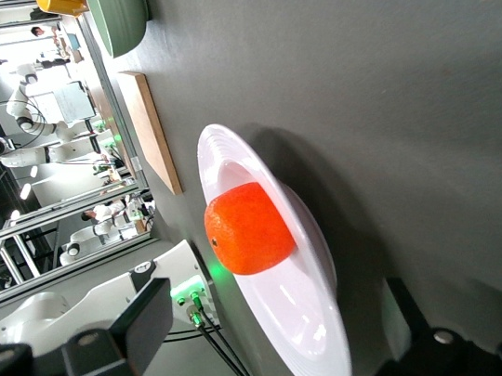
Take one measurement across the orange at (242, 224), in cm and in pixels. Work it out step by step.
True size ≈ 6.4 cm
Opposite edges: (224, 193), (267, 268)
Apparent size = √((267 - 224)² + (268 - 193)²) = 86 px
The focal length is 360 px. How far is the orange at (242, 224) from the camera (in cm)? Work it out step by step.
Depth = focal length × true size / apparent size = 360 × 6.4 / 86 = 26.8 cm
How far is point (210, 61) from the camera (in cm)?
31.4
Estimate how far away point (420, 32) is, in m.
0.125
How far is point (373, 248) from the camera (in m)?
0.196
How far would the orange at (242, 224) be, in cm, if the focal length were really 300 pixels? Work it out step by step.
Depth = focal length × true size / apparent size = 300 × 6.4 / 86 = 22.3 cm
